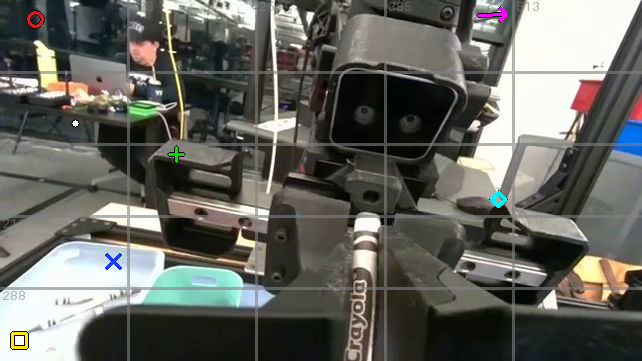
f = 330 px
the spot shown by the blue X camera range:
0.424 m
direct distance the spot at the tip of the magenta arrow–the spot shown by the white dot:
4.234 m
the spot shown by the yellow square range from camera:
0.341 m
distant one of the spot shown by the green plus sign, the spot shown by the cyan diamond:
the spot shown by the cyan diamond
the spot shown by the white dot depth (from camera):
2.998 m
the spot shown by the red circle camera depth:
2.873 m
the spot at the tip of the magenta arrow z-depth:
3.132 m
